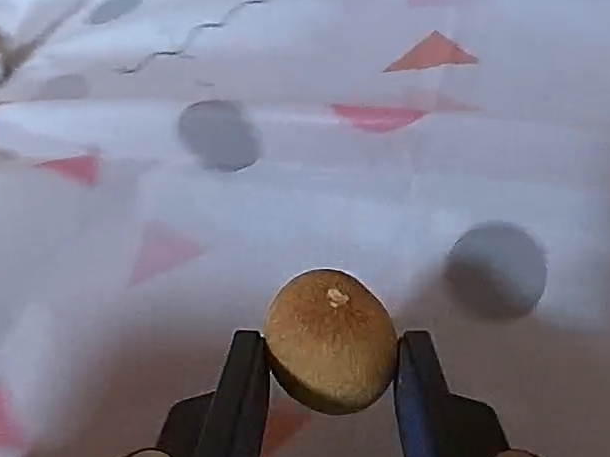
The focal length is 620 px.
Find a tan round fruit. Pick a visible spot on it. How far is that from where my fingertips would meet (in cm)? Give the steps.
Where the fingertips would meet: at (333, 352), depth ≈ 12.9 cm
Tan round fruit: at (329, 332), depth ≈ 10.7 cm
Ahead = object depth − fingertip depth = 10.7 − 12.9 = -2.2 cm
Right of the fingertips ≈ -0.1 cm
Down from the fingertips ≈ -1.0 cm
Straight-line distance = √(ahead² + right² + down²) = √((-2.2)² + (-0.1)² + (-1.0)²) = 2.4 cm
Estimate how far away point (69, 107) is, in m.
0.222
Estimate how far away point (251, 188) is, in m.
0.198
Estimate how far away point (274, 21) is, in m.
0.250
